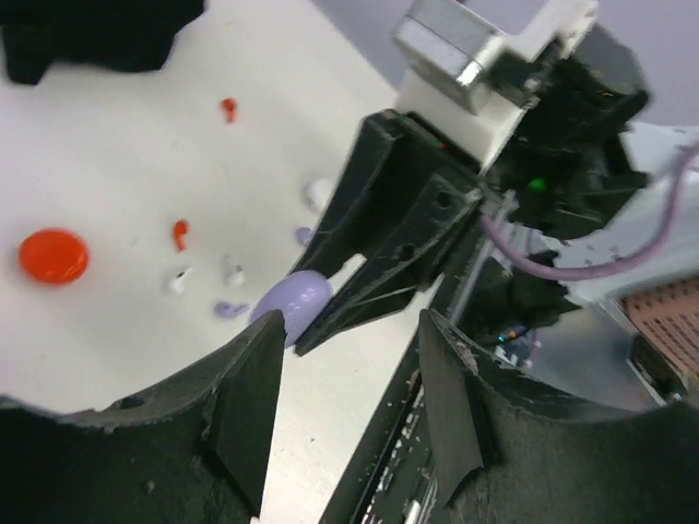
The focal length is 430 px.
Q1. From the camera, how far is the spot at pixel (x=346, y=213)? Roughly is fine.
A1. 23cm

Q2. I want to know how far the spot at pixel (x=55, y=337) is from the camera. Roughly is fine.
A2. 34cm

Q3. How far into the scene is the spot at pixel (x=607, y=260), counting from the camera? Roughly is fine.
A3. 46cm

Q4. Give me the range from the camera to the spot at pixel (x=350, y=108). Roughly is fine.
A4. 65cm

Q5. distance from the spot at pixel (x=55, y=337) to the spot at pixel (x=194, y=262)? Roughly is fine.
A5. 13cm

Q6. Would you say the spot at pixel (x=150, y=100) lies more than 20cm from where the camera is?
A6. yep

